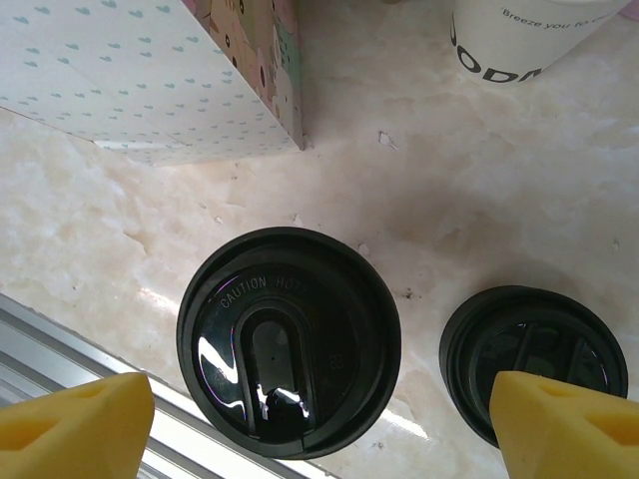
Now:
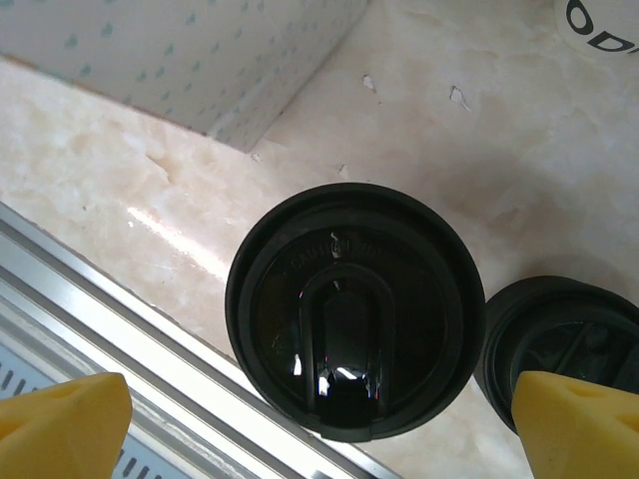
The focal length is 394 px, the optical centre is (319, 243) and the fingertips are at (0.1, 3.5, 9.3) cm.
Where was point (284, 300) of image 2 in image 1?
[219, 337]
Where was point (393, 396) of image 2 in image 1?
[322, 409]
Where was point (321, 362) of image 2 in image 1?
[257, 387]
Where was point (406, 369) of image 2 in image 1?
[330, 383]
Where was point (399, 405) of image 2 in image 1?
[327, 416]
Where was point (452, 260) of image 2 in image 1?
[357, 282]
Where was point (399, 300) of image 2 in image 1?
[314, 323]
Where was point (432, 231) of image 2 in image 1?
[337, 259]
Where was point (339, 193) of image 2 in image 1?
[259, 238]
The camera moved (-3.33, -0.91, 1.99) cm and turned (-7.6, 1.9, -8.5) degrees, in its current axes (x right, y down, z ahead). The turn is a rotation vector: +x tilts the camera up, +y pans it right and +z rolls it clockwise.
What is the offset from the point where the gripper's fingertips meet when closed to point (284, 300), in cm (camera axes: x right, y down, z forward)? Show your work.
Match in image 1: (219, 337)
Lens distortion: small
With the camera's turn undone = (219, 337) rotated by (7.6, -1.9, 8.5) degrees = (198, 267)
Parallax in x = 198 − 284 = -86 px
Pixels from centre = 198 − 319 = -121 px
Depth = (focal length × move right − pixels from centre × move ahead) / parallax = (394 × (-3.33) − (-121) × 1.99) / (-86) = (-1312.02 − (-240.79)) / (-86) = -1071.23 / (-86) = 12.5 cm
Right of the camera = (x − centre x) × depth / focal length = (284 − 319) × 12.5 / 394 = -1.1 cm
Down from the camera = (y − centre y) × depth / focal length = (300 − 243) × 12.5 / 394 = 1.8 cm
From the fingertips = (right, down, depth) − fingertips = (-1.1, 1.8, 12.5) − (0.1, 3.5, 9.3) = (-1.2, -1.7, 3.2) cm
Would closing now pinch that exact spot? no
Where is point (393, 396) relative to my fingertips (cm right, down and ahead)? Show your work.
Match in image 1: (322, 409)
Lens distortion: small
With the camera's turn undone = (322, 409) rotated by (7.6, -1.9, 8.5) degrees = (289, 348)
Parallax in x = 289 − 393 = -104 px
Pixels from centre = 289 − 319 = -30 px
Depth = (focal length × move right − pixels from centre × move ahead) / parallax = (394 × (-3.33) − (-30) × 1.99) / (-104) = (-1312.02 − (-59.7)) / (-104) = -1252.32 / (-104) = 12.0 cm
Right of the camera = (x − centre x) × depth / focal length = (393 − 319) × 12.0 / 394 = 2.3 cm
Down from the camera = (y − centre y) × depth / focal length = (396 − 243) × 12.0 / 394 = 4.7 cm
From the fingertips = (right, down, depth) − fingertips = (2.3, 4.7, 12.0) − (0.1, 3.5, 9.3) = (2.2, 1.2, 2.7) cm
Would closing now pinch that exact spot? no
